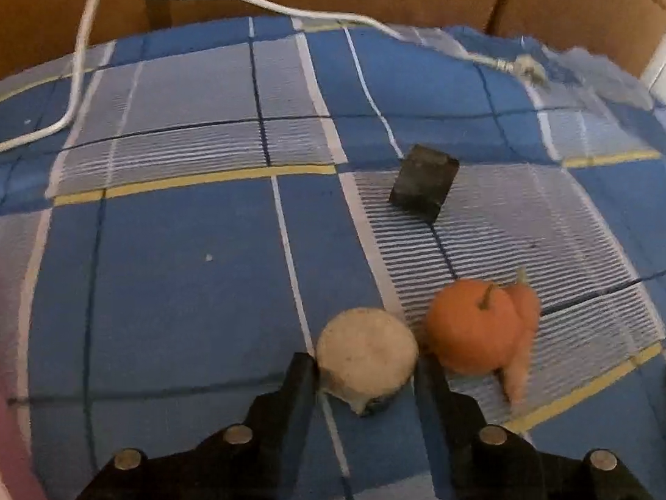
Input: open gripper how much for the round pale fruit @ (x=368, y=356) (mm)? A rough figure will do.
Output: ~34 mm
Input: Give me the depth of the round pale fruit @ (x=368, y=356). Answer in mm. A rough figure will do.
Output: ~121 mm
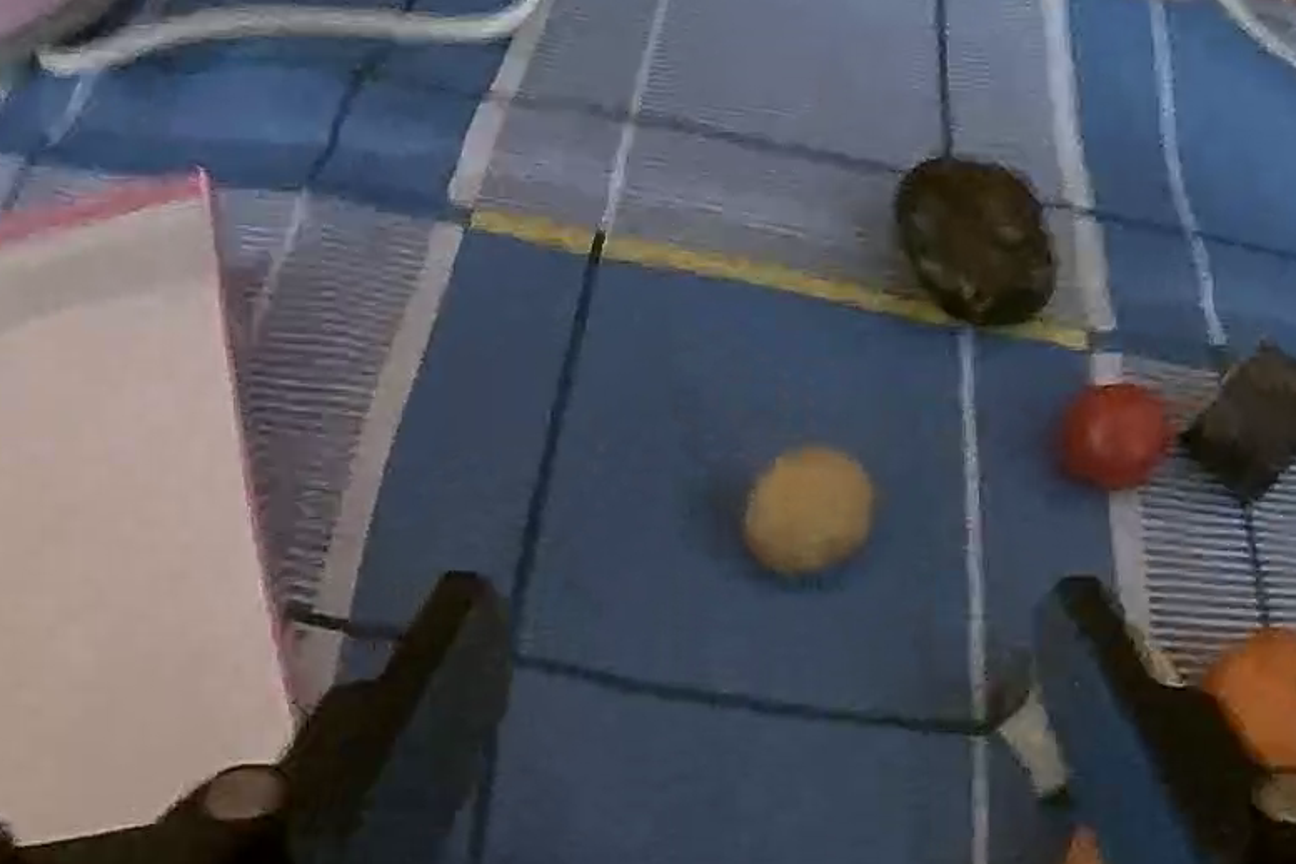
Input: open gripper how much for the tan round fruit @ (x=811, y=512) (mm)? A rough figure will do.
Output: ~27 mm
Input: Give me the depth of the blue checked cloth @ (x=708, y=359). Answer in mm. A rough figure will do.
Output: ~241 mm
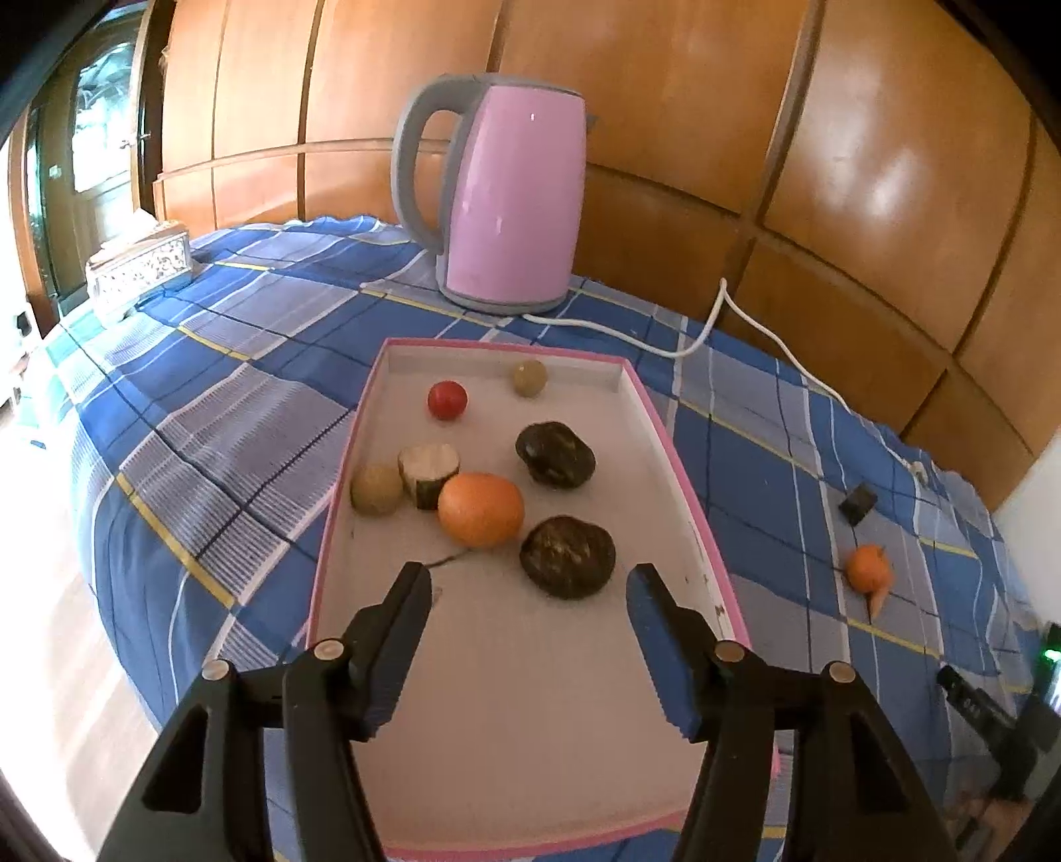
Input: Give me the depth of the red fruit @ (x=447, y=399). Answer in mm. A rough figure will do.
Output: ~257 mm
